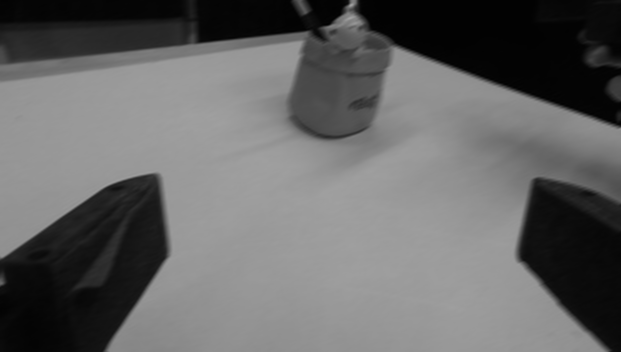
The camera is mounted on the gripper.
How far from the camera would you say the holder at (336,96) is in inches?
11.7 in

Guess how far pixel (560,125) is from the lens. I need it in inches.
17.0 in

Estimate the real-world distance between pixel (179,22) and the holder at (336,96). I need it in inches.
64.3 in

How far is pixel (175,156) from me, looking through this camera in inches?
10.4 in

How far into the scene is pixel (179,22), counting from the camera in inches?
65.2 in

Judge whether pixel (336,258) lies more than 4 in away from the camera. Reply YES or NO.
YES

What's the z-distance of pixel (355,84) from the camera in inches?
11.5 in

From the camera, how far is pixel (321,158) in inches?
11.6 in

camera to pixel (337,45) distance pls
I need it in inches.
10.6 in

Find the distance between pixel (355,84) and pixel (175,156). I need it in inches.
6.0 in

